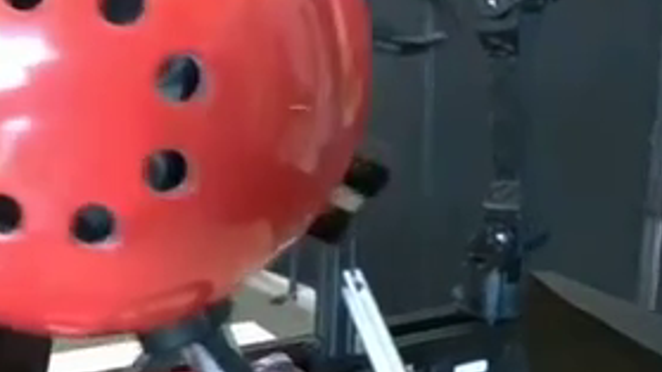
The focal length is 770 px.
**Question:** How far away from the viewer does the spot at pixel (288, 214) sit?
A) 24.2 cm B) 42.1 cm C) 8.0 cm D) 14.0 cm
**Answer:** C)

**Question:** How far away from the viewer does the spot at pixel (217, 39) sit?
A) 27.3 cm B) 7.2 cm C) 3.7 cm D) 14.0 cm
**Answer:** B)

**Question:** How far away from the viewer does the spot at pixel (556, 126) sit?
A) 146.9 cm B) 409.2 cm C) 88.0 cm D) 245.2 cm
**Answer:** D)

